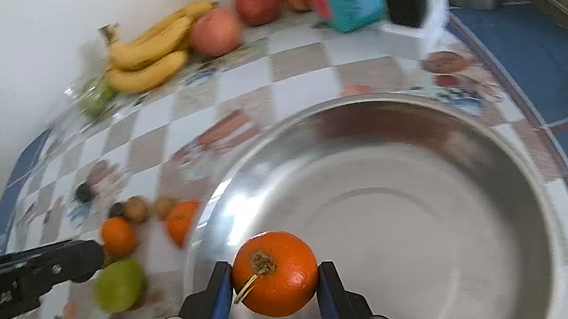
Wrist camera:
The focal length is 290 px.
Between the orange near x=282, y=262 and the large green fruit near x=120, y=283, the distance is 16.6 centimetres.
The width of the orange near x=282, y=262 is 3.4 centimetres.
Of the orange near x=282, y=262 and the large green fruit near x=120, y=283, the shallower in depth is the orange.
